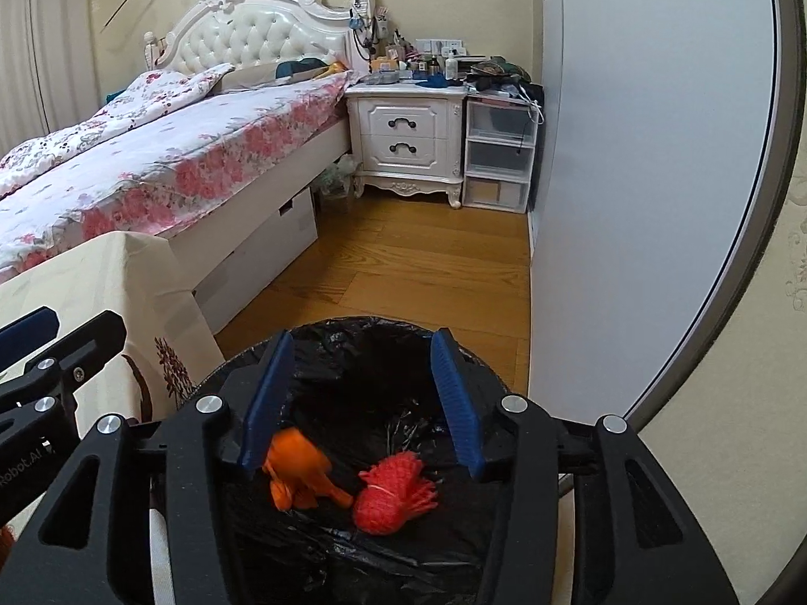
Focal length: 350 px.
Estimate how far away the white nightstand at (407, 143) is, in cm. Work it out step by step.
Physical span ≈ 50.7 cm
Endpoints: (351, 141), (461, 146)
Apparent span = √((461 − 351)² + (146 − 141)²) = 110 px
Distance = focal length × physical span ÷ apparent span = 350 × 50.7 ÷ 110 = 161.3 cm
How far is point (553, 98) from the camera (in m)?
1.026
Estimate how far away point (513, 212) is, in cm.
156.8
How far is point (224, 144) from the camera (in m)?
0.889
